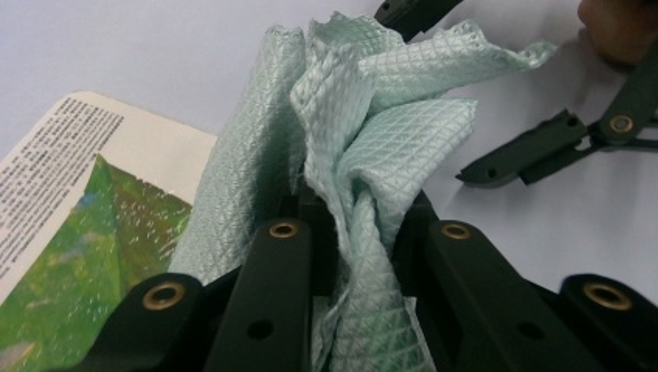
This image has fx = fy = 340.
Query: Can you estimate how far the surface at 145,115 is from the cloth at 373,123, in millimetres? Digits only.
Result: 82
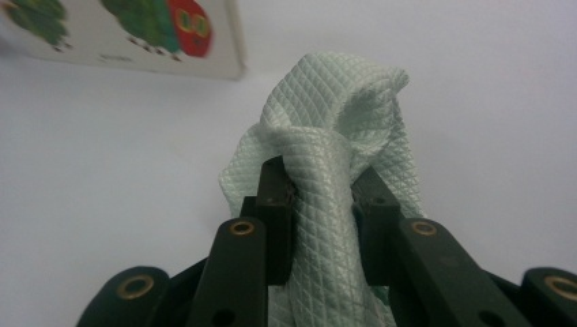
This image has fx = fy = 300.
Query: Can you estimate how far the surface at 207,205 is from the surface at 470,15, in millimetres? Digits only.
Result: 249
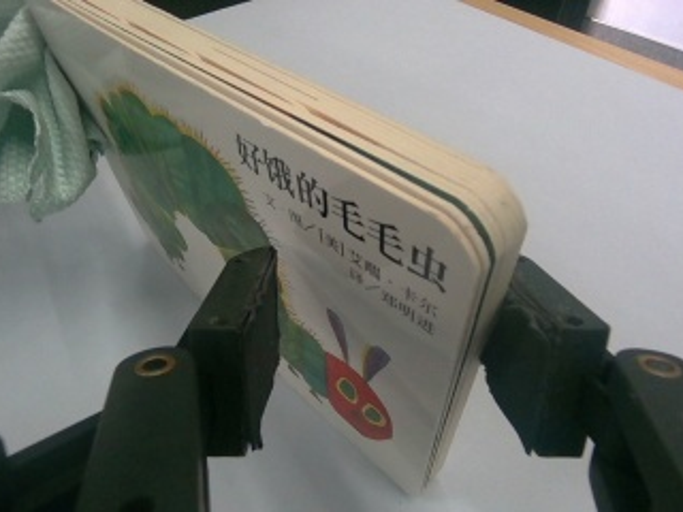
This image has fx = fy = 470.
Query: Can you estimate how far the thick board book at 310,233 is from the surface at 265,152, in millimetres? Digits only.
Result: 17
